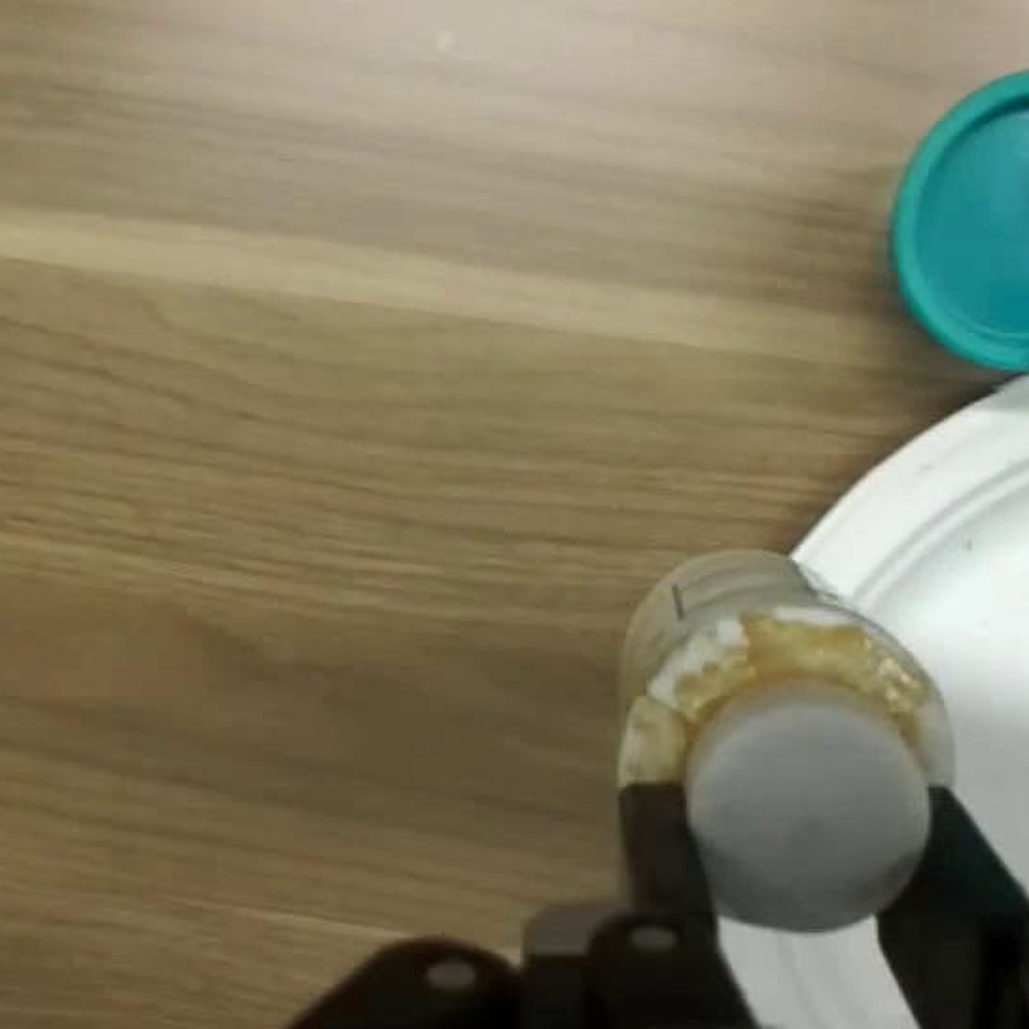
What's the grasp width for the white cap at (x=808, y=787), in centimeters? I'd estimate 2.7 cm.
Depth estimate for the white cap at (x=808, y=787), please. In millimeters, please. Depth: 155 mm.
